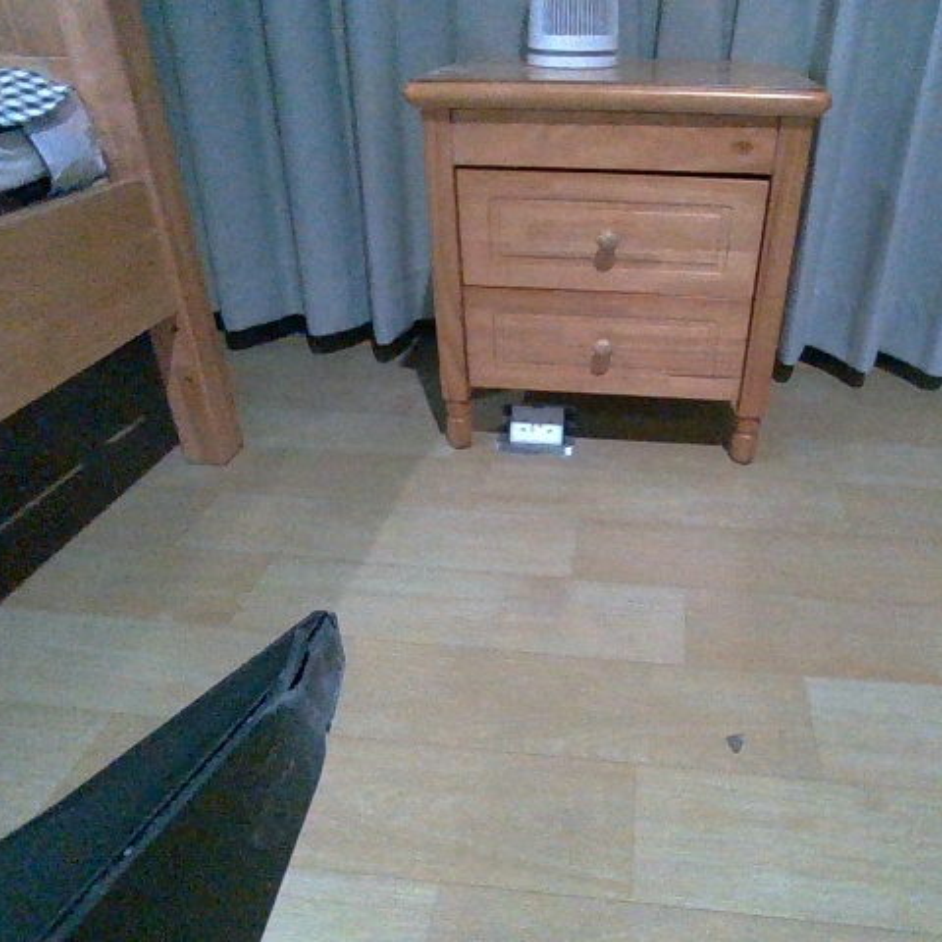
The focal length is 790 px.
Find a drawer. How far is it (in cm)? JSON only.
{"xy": [648, 234], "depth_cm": 93.3}
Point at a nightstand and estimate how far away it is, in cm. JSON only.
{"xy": [613, 207], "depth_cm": 92.3}
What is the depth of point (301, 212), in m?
1.222
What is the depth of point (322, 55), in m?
1.108
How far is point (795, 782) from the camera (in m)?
0.684
